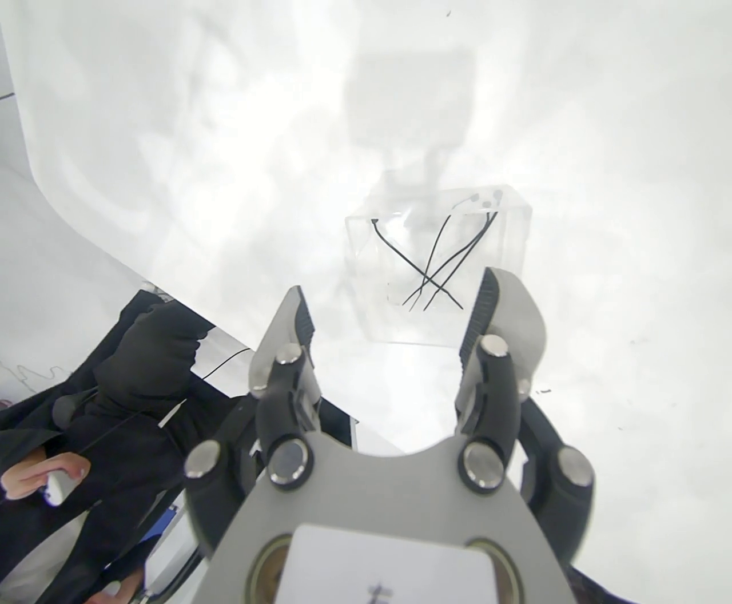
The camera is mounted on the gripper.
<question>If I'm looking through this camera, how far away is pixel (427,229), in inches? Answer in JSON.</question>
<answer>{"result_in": 6.7}</answer>
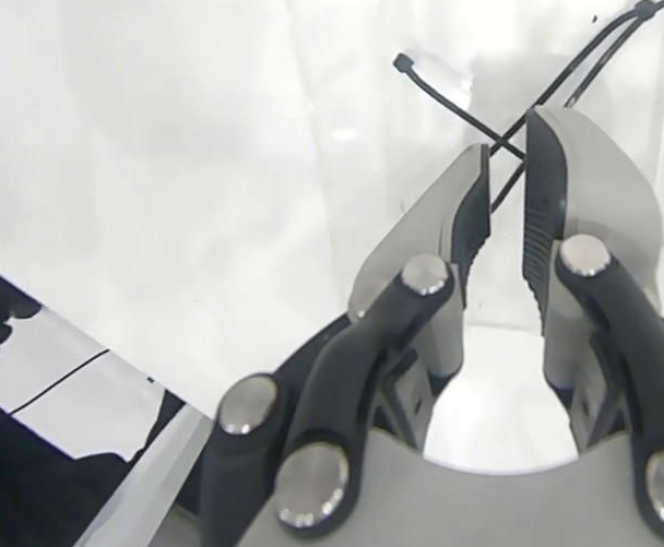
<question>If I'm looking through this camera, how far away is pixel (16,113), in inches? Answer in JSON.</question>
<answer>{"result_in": 8.3}</answer>
